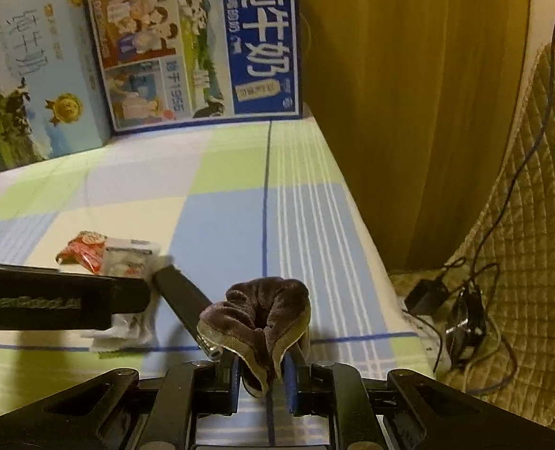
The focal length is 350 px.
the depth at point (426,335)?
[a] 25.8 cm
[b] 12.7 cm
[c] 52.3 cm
[c]
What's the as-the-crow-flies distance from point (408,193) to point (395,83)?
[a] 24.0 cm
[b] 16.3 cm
[a]
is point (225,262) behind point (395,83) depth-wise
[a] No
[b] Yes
[a]
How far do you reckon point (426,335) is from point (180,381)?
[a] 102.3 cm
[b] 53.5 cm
[b]
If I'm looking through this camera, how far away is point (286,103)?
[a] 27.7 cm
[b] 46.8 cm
[b]
